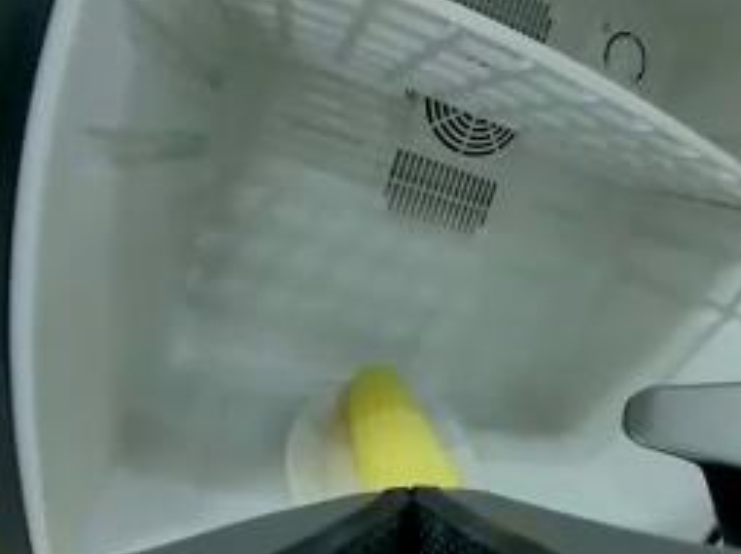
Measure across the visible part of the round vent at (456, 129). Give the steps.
Real size ≈ 6.5 cm
Edges: (427, 118), (504, 148)
Size in pixels = √((504 − 427)² + (148 − 118)²) = 83 px
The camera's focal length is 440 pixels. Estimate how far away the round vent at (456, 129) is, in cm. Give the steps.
Distance from the camera = focal length × real size ÷ size in pixels = 440 × 6.5 ÷ 83 = 34.5 cm
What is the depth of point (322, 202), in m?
0.325
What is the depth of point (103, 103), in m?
0.114
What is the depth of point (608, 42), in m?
0.334
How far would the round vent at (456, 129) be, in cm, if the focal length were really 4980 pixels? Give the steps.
Distance from the camera = focal length × real size ÷ size in pixels = 4980 × 6.5 ÷ 83 = 390.0 cm
